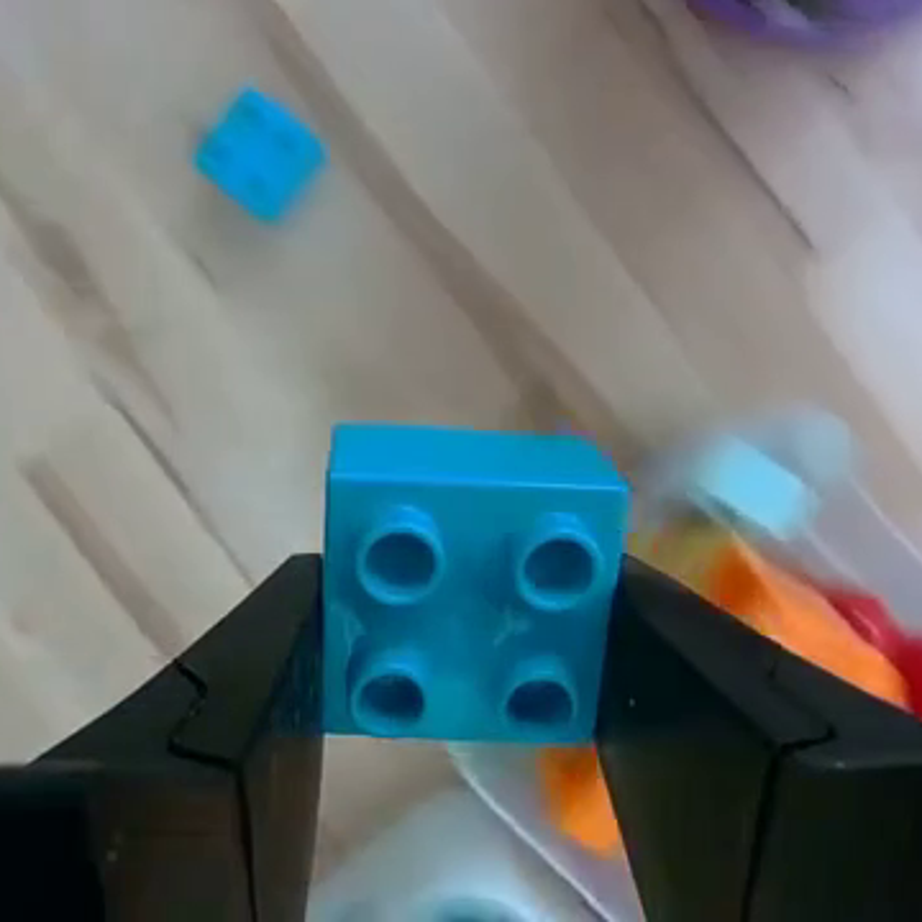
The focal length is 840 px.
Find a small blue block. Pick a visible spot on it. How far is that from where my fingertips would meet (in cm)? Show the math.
Where the fingertips would meet: pixel (469, 602), depth ≈ 10.9 cm
Small blue block: pixel (475, 615), depth ≈ 9.0 cm
Forward = object depth − fingertip depth = 9.0 − 10.9 = -1.9 cm
Right of the fingertips ≈ -0.1 cm
Down from the fingertips ≈ -0.2 cm
Total distance = √(forward² + right² + down²) = √((-1.9)² + (-0.1)² + (-0.2)²) = 1.9 cm
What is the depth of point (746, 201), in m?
0.288
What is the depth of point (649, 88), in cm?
28.5
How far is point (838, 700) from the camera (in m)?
0.066
